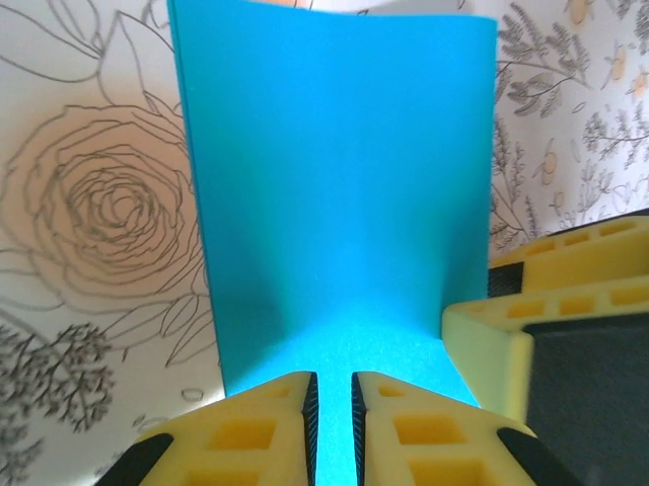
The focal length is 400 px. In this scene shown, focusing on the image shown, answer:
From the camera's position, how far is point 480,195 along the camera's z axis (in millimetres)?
133

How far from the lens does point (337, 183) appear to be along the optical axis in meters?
0.10

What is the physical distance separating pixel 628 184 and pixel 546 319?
6.99 inches

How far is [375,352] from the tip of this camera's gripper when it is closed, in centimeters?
3.2

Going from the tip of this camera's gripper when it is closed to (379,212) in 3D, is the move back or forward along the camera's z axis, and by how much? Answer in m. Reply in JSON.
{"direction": "forward", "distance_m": 0.019}

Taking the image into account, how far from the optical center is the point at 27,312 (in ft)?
0.23

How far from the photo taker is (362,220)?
0.11m

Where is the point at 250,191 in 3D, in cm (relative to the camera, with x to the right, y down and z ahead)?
(-1.8, -1.2, 9.2)

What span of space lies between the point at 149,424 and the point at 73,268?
0.131 ft

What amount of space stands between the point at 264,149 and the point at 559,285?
108mm

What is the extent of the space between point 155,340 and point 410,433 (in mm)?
56

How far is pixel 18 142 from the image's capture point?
0.217 feet

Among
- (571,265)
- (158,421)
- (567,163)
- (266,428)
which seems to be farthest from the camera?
(567,163)

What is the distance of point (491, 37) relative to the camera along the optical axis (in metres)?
0.12

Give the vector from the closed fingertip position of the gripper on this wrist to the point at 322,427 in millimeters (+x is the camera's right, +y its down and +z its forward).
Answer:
(-3, 21, 24)

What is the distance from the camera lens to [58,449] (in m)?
0.08

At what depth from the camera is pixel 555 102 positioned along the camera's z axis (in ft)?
0.52

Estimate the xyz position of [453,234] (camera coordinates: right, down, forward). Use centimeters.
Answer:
(4.1, -0.3, 12.9)

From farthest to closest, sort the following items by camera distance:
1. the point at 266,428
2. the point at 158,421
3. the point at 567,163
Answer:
the point at 567,163, the point at 158,421, the point at 266,428

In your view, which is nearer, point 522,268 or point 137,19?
point 137,19

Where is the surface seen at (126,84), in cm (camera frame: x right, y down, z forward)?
(-3.8, -3.0, 7.3)

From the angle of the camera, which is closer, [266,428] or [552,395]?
[266,428]

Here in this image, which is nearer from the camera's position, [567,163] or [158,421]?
[158,421]

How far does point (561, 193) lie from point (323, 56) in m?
0.14

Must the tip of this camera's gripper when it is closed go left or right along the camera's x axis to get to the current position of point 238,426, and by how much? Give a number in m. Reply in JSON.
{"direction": "left", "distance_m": 0.018}

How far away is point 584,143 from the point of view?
180mm

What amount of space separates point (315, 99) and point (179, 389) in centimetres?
7.6
